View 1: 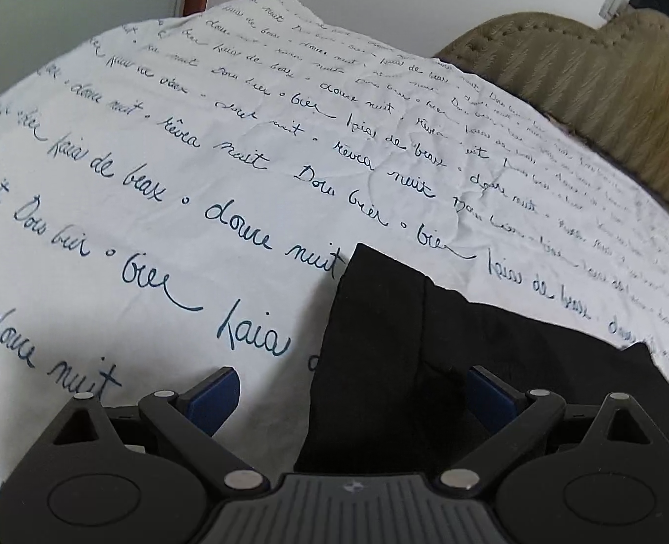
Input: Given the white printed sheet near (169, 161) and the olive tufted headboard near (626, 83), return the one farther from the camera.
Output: the olive tufted headboard
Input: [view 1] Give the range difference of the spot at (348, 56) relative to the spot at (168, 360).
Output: 33.0 cm
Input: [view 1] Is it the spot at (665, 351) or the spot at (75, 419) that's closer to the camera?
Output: the spot at (75, 419)
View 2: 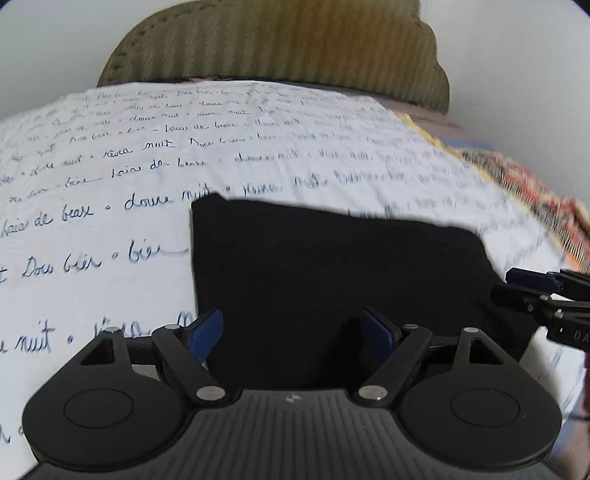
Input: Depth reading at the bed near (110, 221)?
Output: 19.9 cm
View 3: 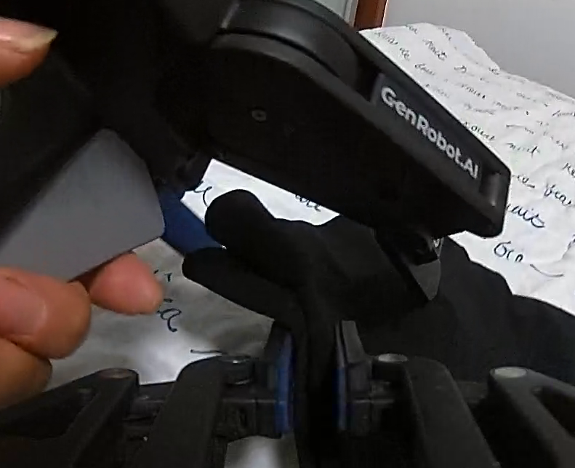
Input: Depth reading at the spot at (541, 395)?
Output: 8.1 cm
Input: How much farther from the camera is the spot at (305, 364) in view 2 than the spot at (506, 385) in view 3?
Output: 6.0 cm
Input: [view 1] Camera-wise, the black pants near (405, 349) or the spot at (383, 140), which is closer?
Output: the black pants near (405, 349)
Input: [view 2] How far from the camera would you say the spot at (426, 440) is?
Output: 4.2 cm
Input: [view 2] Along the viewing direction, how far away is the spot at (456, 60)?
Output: 137.6 cm
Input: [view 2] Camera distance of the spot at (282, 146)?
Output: 35.8 cm
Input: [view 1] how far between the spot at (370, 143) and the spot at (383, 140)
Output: 2.1 cm
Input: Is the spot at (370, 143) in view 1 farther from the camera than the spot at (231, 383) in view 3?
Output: yes
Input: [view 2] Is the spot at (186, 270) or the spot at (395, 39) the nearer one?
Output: the spot at (186, 270)
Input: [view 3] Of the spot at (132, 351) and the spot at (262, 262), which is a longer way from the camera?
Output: the spot at (132, 351)
